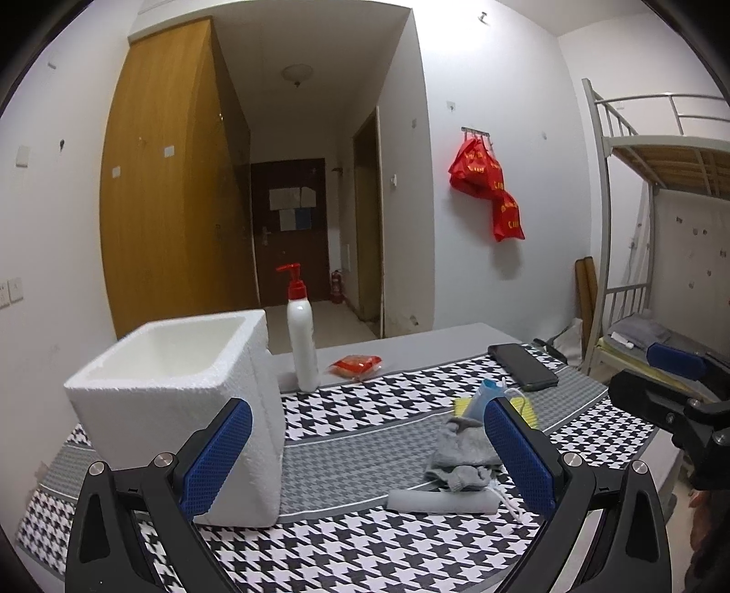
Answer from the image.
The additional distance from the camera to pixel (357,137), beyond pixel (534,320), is sixty-five centimetres.
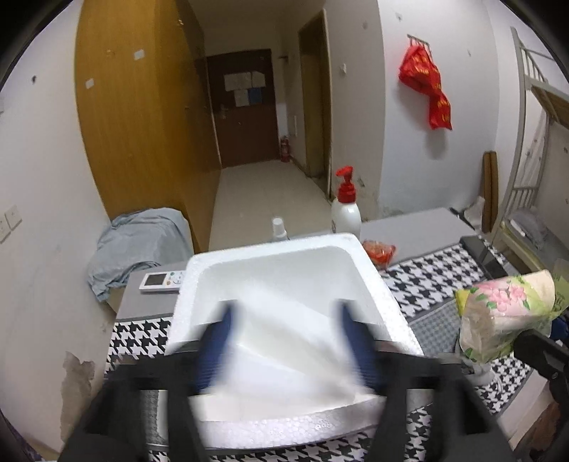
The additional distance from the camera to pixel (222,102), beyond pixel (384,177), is one hundred fifty-seven centimetres.
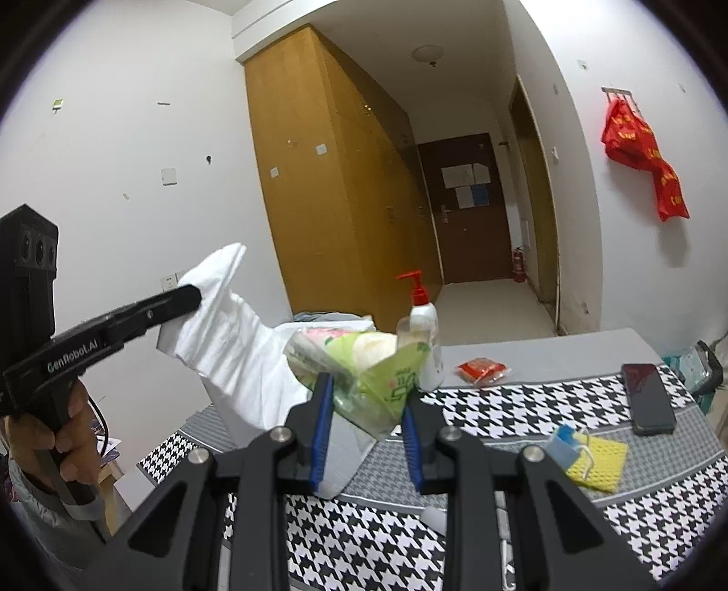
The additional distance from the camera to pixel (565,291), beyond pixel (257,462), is one hundred fifty-five centimetres.
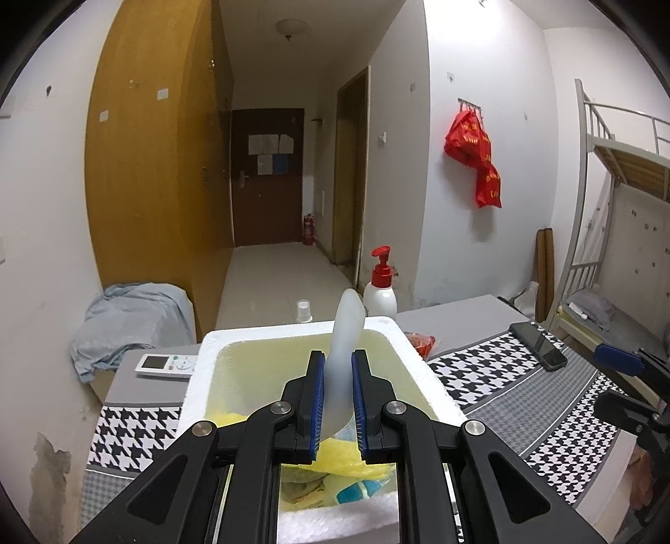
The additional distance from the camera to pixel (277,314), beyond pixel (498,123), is eighty-one centimetres.
